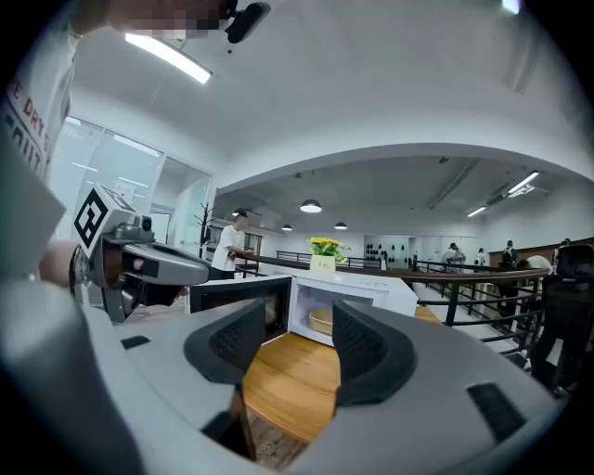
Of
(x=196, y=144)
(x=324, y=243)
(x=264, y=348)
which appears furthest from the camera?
(x=196, y=144)

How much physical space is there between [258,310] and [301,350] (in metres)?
0.47

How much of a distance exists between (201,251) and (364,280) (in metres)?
2.54

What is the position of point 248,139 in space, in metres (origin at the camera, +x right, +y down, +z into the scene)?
(-0.908, -1.752, 2.242)

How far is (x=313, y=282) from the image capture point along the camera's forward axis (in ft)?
1.59

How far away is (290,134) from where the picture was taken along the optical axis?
5.581 feet

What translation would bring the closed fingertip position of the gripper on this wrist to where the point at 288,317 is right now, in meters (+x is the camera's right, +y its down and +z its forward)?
(-0.028, 0.272, 0.391)

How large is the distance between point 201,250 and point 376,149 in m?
2.85

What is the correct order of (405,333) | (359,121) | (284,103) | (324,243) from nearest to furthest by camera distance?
(405,333) → (324,243) → (359,121) → (284,103)

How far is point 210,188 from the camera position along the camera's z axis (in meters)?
2.35

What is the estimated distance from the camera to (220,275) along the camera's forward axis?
1.77 metres

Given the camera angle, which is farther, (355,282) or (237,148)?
(237,148)

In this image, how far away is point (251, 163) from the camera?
2.05 metres

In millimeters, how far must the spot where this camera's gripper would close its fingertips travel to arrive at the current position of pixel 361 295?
385

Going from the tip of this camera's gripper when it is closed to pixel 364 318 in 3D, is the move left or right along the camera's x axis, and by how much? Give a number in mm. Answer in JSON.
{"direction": "right", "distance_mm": 44}

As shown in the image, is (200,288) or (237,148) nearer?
(200,288)

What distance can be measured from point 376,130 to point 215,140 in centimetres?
281.1

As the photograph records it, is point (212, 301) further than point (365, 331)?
Yes

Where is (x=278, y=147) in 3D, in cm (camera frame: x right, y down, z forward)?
(-25.7, -120.4, 177.6)

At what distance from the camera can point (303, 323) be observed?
50.7cm

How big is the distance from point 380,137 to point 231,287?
5.363 ft

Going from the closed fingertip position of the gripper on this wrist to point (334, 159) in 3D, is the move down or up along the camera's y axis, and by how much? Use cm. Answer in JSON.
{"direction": "up", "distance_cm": 87.5}

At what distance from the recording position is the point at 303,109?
5.258 feet

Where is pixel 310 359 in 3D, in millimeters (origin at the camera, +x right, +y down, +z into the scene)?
(42, 398, 357)

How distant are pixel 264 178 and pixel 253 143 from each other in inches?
30.30

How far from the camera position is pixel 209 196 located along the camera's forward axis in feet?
7.67

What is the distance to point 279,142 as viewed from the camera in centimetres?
178.4
